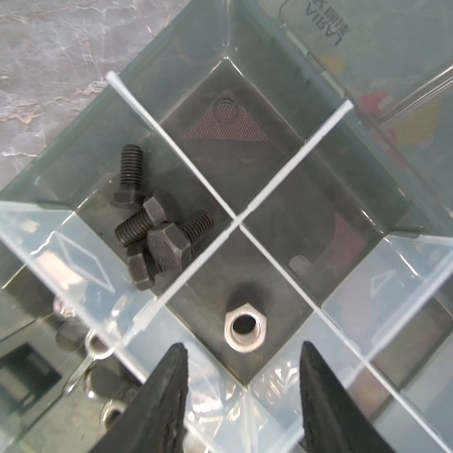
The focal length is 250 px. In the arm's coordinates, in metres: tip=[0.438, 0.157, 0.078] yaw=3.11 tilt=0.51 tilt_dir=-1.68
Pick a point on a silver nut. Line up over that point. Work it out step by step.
Silver nut: pixel (245, 324)
Where the gripper would land: (237, 319)
Error right in the picture: about 0.005 m
Error up in the picture: about -0.006 m
Picture right, in the arm's axes = (cos(yaw), sin(yaw)) = (cos(3.11), sin(3.11)) = (-1.000, 0.032)
Picture up, in the arm's axes = (-sin(yaw), cos(yaw)) = (-0.032, -1.000)
Move = error right * picture right + error up * picture up = 0.005 * (-1.000, 0.032) + (-0.006) * (-0.032, -1.000) = (-0.005, 0.006) m
Target = tip + move = (0.438, 0.157) + (-0.005, 0.006) = (0.433, 0.163) m
Distance to move = sqrt((-0.005)^2 + 0.006^2) = 0.008 m
Lined up before moving (within 0.02 m)? 0.008 < 0.02, so yes
